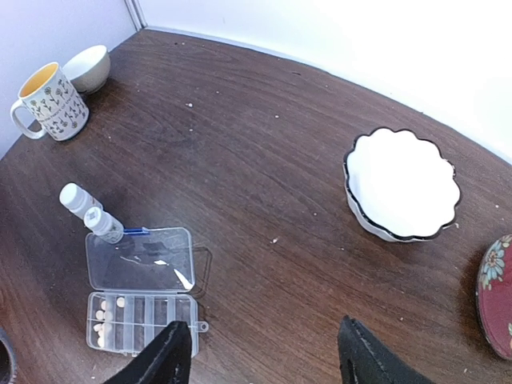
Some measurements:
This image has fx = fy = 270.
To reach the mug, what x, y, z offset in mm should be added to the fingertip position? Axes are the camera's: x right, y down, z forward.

(-329, -201, 224)

